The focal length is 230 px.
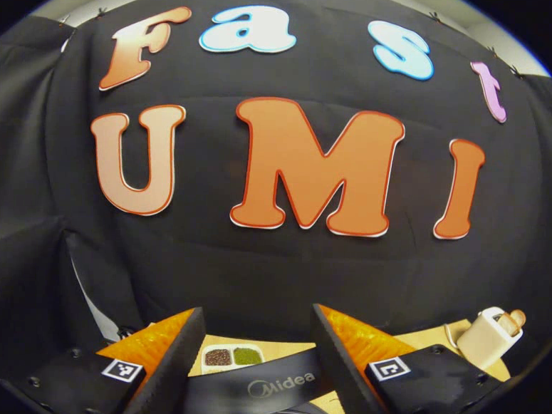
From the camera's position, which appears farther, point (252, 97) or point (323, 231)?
point (323, 231)

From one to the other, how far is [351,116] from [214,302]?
0.63 metres

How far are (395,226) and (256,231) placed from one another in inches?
12.80

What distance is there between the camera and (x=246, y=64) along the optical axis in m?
0.39

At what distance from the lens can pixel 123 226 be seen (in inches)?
21.33

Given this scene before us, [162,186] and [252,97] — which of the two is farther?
[162,186]

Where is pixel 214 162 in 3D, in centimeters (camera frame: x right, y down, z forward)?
(-12.6, -10.6, 44.7)

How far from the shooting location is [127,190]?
49.2cm

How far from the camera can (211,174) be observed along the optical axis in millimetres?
456

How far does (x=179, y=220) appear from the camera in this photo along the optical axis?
50.1 centimetres

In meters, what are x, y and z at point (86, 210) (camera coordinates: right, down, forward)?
(-0.596, 0.007, 0.537)

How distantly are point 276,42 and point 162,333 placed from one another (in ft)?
1.88

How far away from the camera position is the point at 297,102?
40.9 cm

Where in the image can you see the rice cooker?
[265, 393]

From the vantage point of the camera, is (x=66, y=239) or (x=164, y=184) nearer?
(x=164, y=184)

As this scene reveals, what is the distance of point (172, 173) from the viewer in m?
0.46

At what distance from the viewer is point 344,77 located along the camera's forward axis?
1.300 ft

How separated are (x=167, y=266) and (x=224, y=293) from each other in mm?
180
